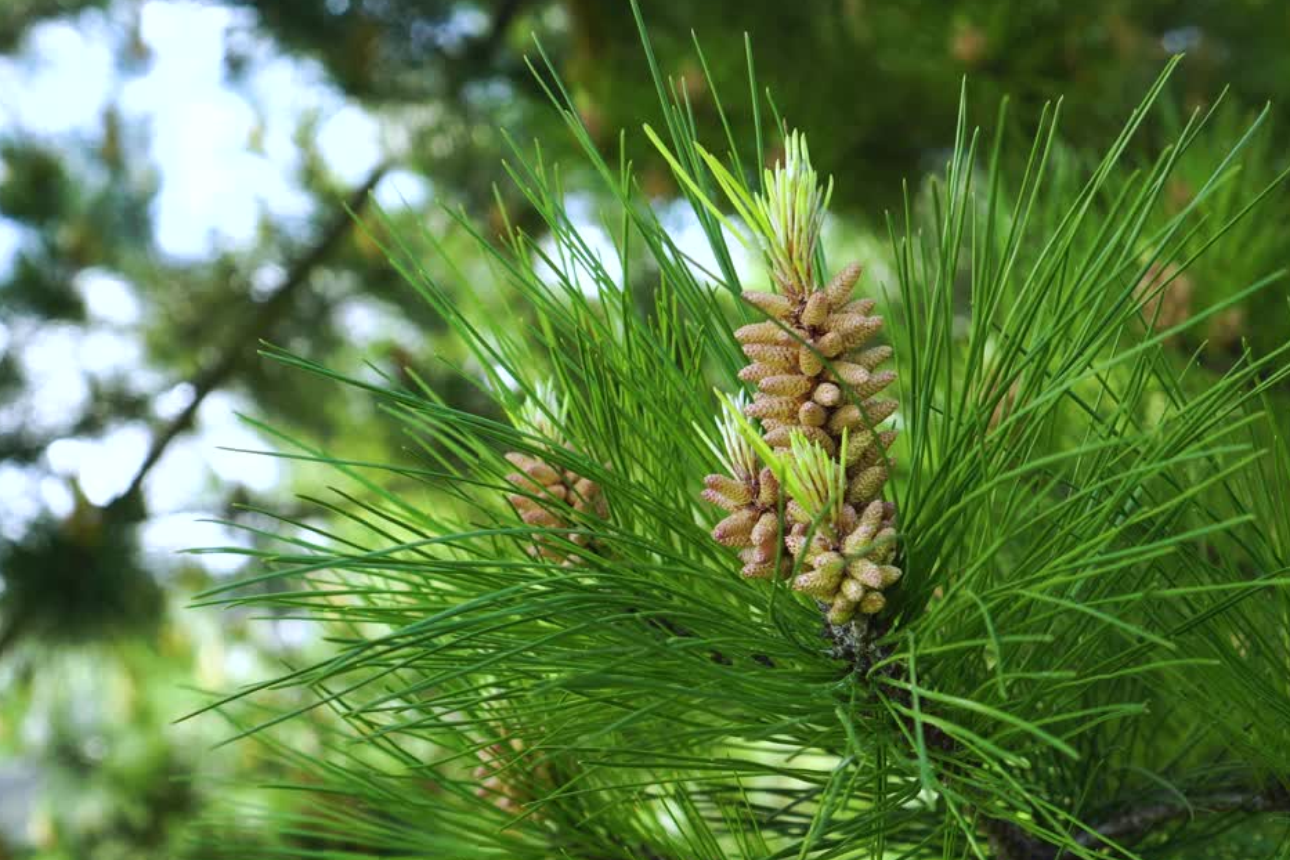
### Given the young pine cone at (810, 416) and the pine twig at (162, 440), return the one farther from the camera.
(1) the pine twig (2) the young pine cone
1

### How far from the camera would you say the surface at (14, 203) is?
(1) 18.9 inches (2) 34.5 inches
2

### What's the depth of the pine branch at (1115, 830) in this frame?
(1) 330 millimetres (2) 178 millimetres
1

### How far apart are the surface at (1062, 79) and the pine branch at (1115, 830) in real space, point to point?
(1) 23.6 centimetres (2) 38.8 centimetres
2

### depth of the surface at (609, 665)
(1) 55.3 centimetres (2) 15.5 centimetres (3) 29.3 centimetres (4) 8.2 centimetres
3

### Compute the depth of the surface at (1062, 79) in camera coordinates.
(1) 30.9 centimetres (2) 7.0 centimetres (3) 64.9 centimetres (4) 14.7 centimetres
3

